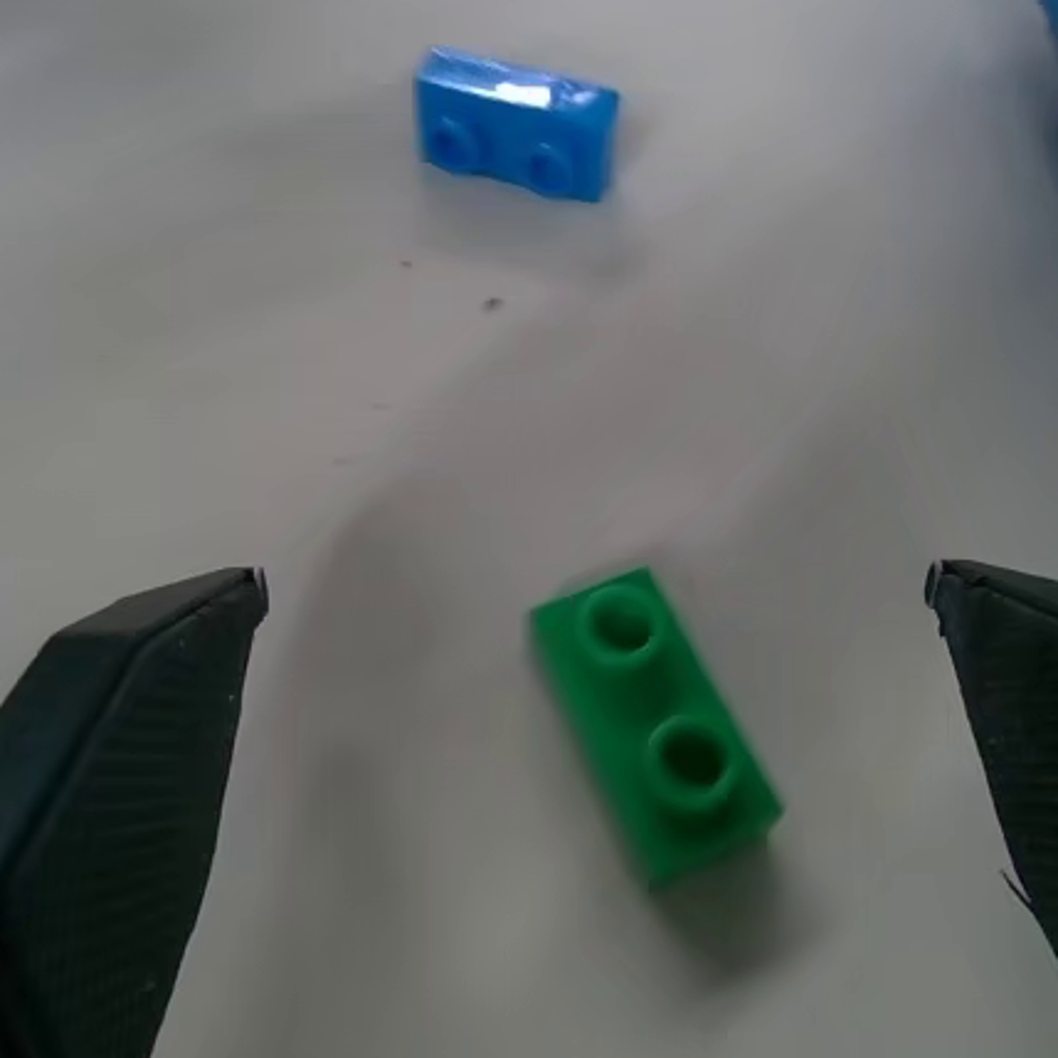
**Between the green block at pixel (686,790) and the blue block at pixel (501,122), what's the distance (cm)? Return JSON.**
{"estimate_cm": 10.5}

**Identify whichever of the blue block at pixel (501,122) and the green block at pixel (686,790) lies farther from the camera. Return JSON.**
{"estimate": "blue block"}

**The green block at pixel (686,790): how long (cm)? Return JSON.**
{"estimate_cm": 3.2}

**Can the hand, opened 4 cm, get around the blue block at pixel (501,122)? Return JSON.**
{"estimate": true}

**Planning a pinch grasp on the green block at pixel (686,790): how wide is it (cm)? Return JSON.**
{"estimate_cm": 1.6}

